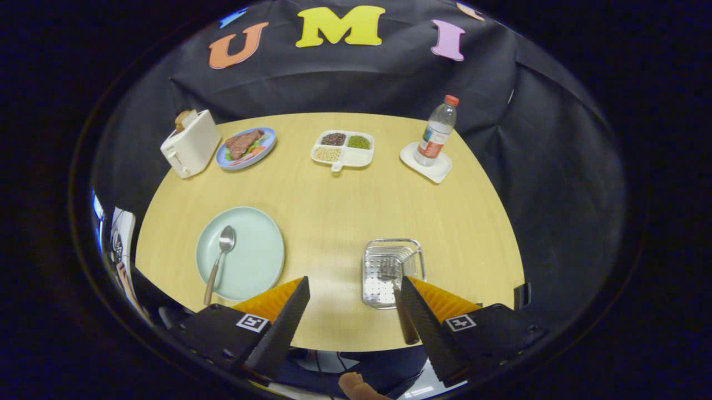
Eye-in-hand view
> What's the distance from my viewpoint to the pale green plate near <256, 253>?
The camera is separated from the pale green plate near <256, 253> by 11.0 in.
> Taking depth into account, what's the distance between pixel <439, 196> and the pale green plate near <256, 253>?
Going straight from pixel <439, 196> to the pale green plate near <256, 253> covers 16.6 in.
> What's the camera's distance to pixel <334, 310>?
Pixel <334, 310> sits 9.5 in from the camera.
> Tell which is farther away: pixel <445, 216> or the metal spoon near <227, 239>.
Between pixel <445, 216> and the metal spoon near <227, 239>, the greater distance from the camera belongs to pixel <445, 216>.
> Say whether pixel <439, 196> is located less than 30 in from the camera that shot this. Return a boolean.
true
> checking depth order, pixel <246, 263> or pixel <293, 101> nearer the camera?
Depth-wise, of pixel <246, 263> and pixel <293, 101>, the nearer is pixel <246, 263>.
